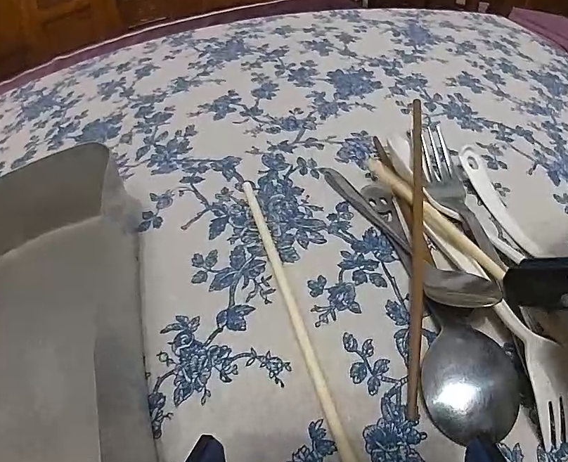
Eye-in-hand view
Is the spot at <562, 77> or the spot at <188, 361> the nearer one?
spot at <188, 361>

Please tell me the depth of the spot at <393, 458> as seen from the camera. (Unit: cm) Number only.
14.2

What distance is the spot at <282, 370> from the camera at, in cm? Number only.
17.6

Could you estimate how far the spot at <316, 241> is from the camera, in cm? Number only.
23.0

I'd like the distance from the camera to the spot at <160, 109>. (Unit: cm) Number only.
37.5

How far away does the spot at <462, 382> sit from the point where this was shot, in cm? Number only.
15.5

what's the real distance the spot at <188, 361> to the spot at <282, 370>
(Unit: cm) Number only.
4.3

